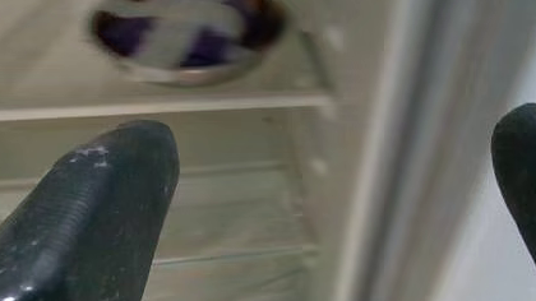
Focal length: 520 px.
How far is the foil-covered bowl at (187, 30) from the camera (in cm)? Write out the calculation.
Real size ≈ 15.1 cm
Edges: (93, 11), (270, 48)
Apparent size = sqrt((270 - 93)^2 + (48 - 11)^2) = 181 px
Depth = focal length * real size / apparent size = 520 * 15.1 / 181 = 43.4 cm
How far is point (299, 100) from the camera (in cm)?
40.4
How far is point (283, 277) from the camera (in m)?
0.556
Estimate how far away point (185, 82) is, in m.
0.377
